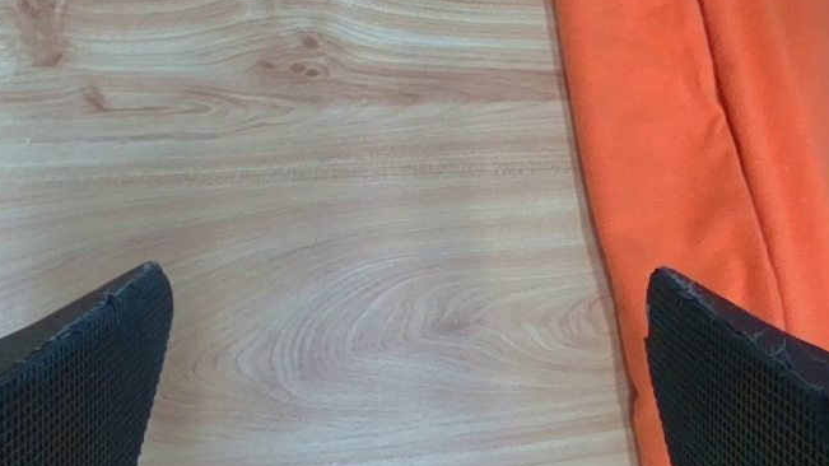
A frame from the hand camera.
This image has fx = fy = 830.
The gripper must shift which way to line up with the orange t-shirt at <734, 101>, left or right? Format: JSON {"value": "right"}
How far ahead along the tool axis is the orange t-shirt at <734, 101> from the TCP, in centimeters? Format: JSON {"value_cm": 18}
